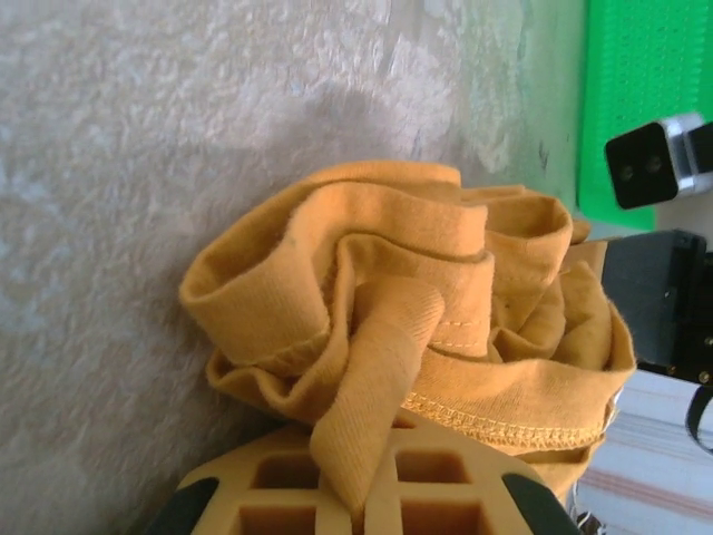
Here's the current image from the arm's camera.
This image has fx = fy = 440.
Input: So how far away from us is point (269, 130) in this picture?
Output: Roughly 80mm.
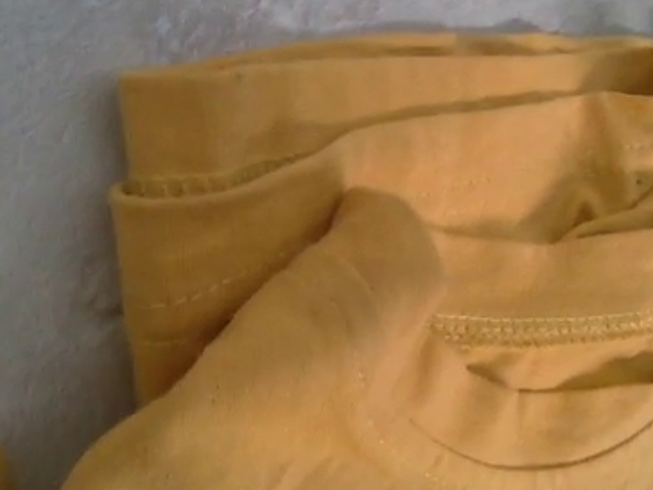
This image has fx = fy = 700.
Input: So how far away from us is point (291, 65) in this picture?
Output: Roughly 113mm.
